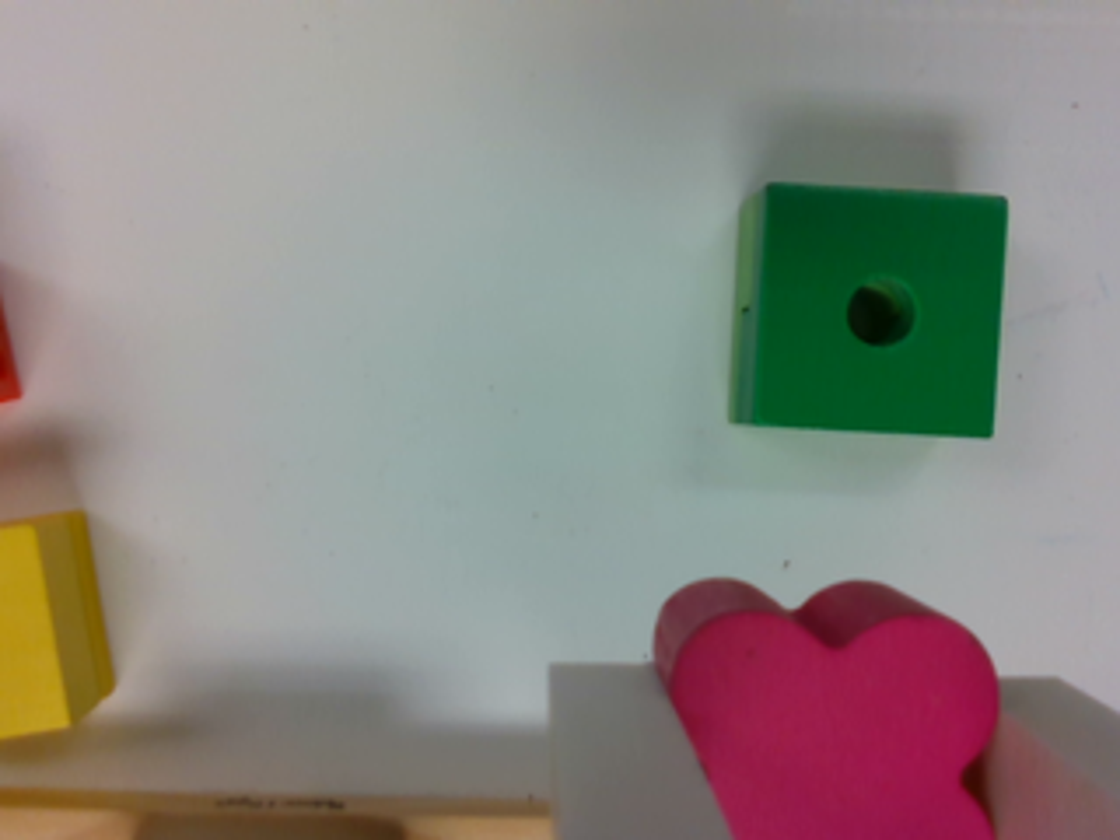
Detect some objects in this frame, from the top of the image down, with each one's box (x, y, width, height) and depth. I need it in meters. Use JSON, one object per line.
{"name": "green cube block", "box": [732, 182, 276, 256], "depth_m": 0.281}
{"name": "red block", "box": [0, 304, 21, 98], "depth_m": 0.277}
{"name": "yellow block", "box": [0, 511, 116, 227], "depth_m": 0.257}

